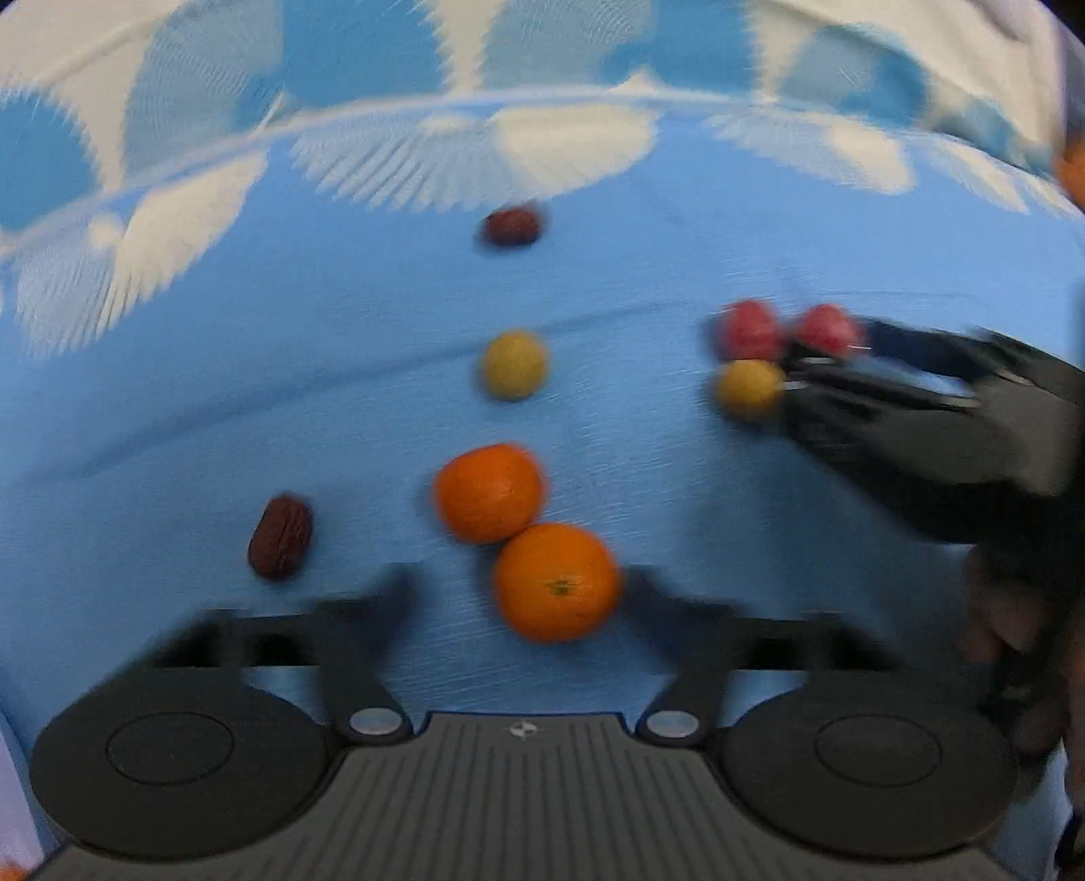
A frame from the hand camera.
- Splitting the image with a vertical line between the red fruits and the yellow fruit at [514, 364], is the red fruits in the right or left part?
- Right.
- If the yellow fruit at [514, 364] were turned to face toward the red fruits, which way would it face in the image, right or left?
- Right.
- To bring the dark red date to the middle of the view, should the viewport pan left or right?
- Left.
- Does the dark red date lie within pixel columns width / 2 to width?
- No.
